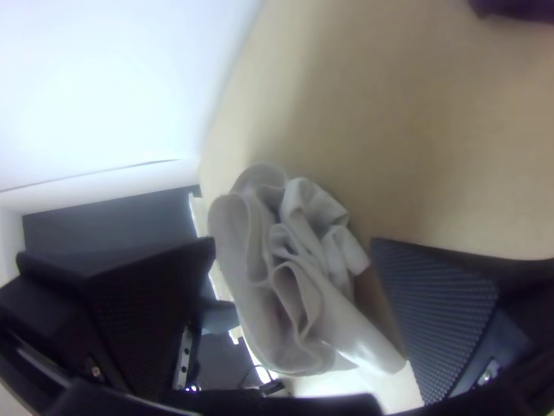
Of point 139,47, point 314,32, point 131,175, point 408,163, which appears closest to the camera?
point 408,163

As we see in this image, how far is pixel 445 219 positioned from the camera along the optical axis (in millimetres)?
141

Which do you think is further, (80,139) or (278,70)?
(80,139)

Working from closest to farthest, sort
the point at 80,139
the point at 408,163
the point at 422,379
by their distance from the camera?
the point at 422,379 → the point at 408,163 → the point at 80,139

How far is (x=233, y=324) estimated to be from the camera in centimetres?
22.6

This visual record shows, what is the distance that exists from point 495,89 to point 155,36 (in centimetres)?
59.3

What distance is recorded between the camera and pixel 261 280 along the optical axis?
20.9 centimetres

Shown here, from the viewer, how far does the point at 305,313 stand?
0.658ft

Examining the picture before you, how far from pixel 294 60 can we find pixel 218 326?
0.28 meters

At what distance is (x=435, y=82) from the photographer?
0.12m

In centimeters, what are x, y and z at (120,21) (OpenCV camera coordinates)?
(-31.9, -34.7, 35.3)

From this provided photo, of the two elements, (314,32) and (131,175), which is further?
(131,175)

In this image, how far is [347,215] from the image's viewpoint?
22.7 centimetres

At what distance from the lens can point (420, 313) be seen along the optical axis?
68 millimetres

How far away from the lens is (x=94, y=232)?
1.47 meters

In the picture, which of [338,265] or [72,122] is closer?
[338,265]

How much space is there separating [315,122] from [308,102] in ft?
0.07

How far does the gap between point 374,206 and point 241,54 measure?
0.31 meters

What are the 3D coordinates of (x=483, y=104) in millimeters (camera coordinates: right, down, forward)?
(109, -52, 100)

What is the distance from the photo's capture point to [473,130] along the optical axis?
4.35 inches

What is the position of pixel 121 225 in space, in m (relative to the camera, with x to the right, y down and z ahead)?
(-1.045, 0.144, 1.566)

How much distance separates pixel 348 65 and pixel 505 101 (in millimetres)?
125

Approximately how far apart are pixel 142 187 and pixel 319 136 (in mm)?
1557
